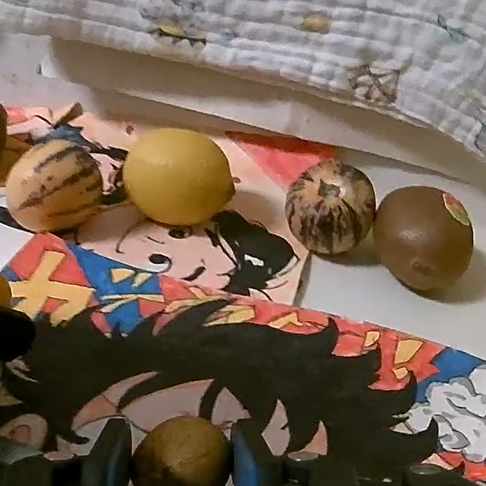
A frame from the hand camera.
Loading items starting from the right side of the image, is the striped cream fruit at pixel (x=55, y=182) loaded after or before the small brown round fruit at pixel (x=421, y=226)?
After.
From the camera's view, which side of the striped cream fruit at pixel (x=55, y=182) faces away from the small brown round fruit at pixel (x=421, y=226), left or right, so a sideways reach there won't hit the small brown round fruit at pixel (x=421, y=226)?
Left.
